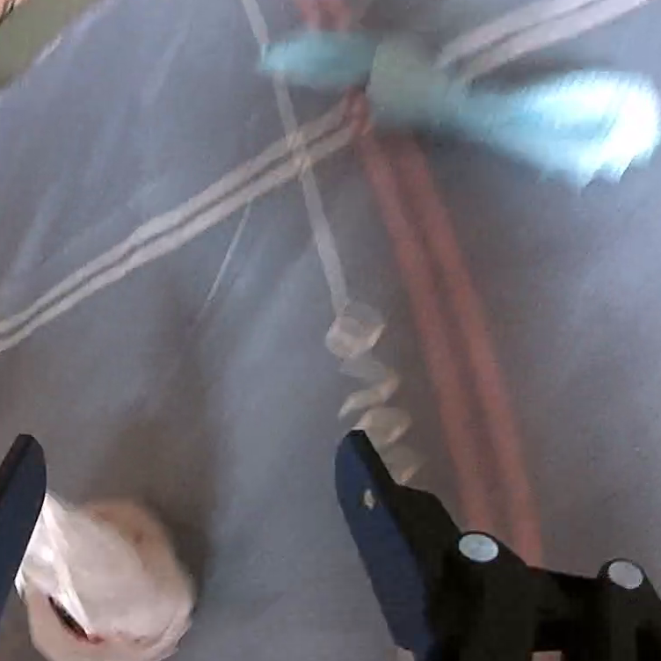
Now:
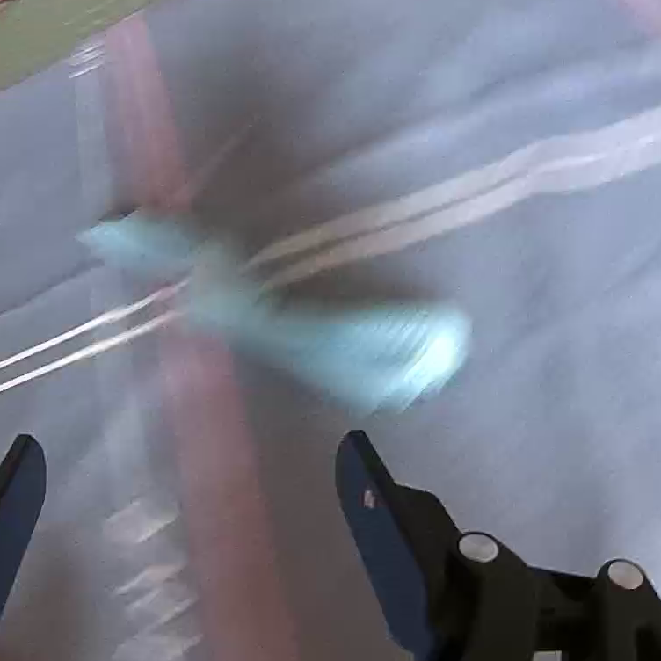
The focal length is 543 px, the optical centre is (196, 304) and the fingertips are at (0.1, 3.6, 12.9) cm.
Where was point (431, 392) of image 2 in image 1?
[641, 159]
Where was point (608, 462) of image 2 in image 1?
out of view
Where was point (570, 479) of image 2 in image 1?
out of view
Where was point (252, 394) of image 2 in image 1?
[462, 180]
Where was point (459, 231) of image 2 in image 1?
[631, 13]
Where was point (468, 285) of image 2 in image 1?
[651, 61]
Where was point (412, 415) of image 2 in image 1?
[628, 184]
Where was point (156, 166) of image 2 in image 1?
[316, 0]
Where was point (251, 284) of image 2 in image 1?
[441, 80]
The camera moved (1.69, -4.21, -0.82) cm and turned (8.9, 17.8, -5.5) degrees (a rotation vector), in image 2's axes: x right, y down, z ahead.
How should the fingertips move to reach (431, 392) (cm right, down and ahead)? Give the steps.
Match in image 1: (641, 159)
Lens distortion: too large to triangulate
Estimated depth ≈ 18.1 cm
Right of the camera ≈ 8.5 cm
Down from the camera ≈ 3.2 cm
Offset = (right, down, depth) − fingertips = (8.5, 3.2, 18.1) − (0.1, 3.6, 12.9) = (8.4, -0.4, 5.2) cm
Would closing now pinch that exact spot? no
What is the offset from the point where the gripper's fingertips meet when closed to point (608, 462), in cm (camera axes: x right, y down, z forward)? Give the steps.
Match in image 1: out of view, so can't triangulate
Estimated depth ≈ 14.1 cm
Right of the camera ≈ 14.2 cm
Down from the camera ≈ 5.5 cm
Offset = (right, down, depth) − fingertips = (14.2, 5.5, 14.1) − (0.1, 3.6, 12.9) = (14.1, 1.9, 1.2) cm
Would closing now pinch that exact spot? no
